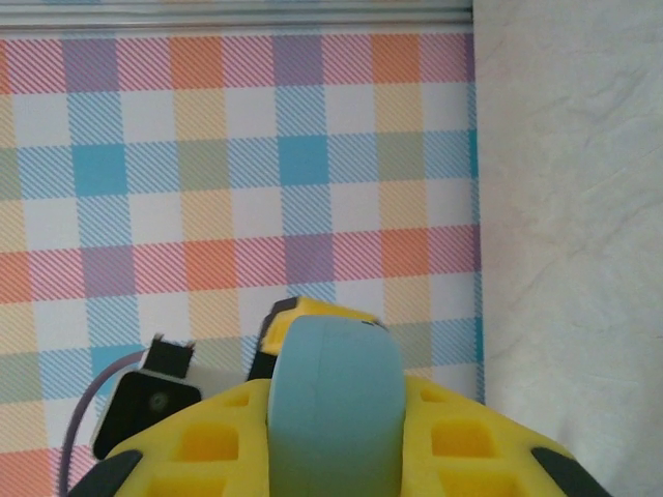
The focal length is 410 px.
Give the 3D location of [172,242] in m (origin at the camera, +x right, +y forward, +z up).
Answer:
(-0.269, 0.710, 0.013)

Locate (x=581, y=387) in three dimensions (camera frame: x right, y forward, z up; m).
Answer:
(0.296, 0.468, -0.160)

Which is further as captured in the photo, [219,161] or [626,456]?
[219,161]

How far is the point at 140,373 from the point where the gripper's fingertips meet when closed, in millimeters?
139

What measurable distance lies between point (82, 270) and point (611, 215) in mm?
773

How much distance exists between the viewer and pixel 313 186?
0.727 meters

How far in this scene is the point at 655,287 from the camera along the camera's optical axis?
36.5 centimetres

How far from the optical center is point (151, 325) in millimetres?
715

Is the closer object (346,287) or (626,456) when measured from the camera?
(626,456)

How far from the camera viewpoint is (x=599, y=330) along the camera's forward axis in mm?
435

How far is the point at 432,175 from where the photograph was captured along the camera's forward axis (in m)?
0.746

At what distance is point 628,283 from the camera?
394mm

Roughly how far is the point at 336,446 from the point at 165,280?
69.8 cm

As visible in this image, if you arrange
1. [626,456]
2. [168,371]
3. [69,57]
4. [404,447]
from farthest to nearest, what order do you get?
[69,57] → [626,456] → [168,371] → [404,447]

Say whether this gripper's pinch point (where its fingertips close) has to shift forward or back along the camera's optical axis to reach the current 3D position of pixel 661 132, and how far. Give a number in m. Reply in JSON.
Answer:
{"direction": "forward", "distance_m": 0.257}

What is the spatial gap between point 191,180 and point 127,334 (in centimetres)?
29.3

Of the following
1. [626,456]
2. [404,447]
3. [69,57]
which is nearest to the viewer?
[404,447]

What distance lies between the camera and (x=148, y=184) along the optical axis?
0.701 metres

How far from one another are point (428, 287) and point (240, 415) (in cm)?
71.1

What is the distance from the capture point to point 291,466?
7.5 centimetres

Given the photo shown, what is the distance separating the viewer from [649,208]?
1.203 feet

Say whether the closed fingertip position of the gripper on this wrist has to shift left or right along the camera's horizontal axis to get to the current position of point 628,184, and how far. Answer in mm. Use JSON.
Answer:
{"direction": "right", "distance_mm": 288}

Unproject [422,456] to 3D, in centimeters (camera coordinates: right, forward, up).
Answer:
(1.7, 7.0, -3.6)

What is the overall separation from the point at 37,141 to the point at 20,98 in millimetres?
74

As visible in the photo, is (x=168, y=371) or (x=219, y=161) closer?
(x=168, y=371)

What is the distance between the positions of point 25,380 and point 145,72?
57.3cm

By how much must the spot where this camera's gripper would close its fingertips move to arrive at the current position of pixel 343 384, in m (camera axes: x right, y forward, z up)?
(0.002, -0.013, 0.009)
